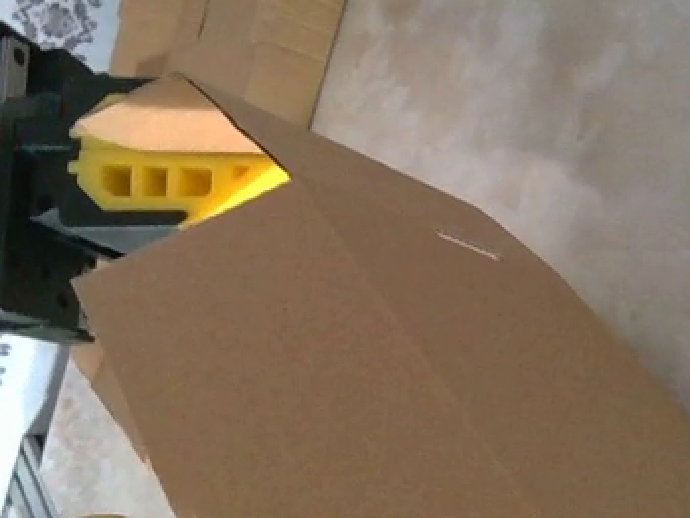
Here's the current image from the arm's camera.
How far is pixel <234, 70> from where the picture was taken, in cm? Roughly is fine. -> 58 cm
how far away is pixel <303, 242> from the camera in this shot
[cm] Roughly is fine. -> 15 cm
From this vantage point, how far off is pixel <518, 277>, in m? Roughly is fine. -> 0.24 m
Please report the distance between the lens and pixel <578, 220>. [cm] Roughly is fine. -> 31 cm
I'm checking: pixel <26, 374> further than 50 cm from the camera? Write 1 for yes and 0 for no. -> 1
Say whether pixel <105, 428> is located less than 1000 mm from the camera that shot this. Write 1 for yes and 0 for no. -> 1
